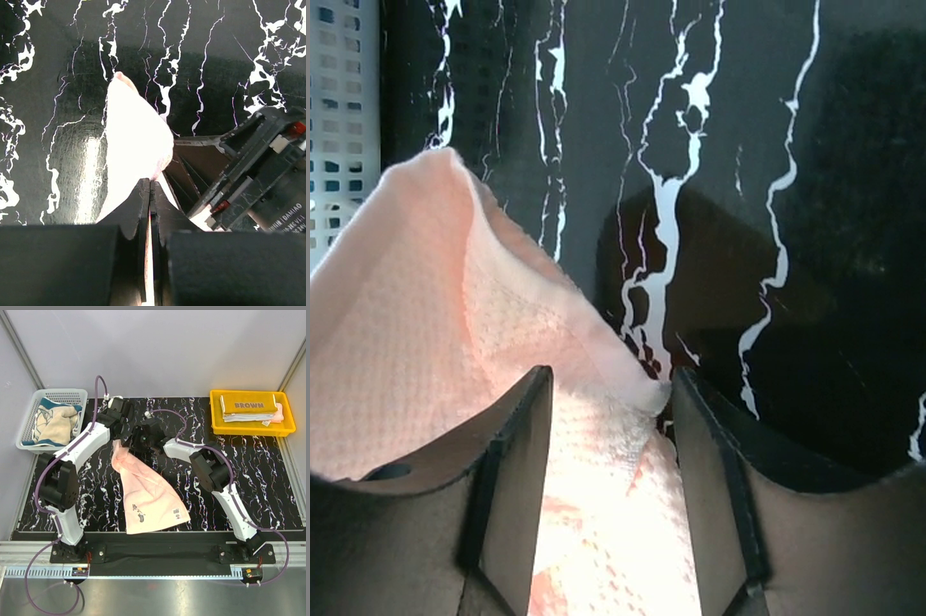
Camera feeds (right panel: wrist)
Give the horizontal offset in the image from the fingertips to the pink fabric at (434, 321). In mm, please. 56 millimetres to the left
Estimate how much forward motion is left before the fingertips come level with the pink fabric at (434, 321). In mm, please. approximately 18 millimetres
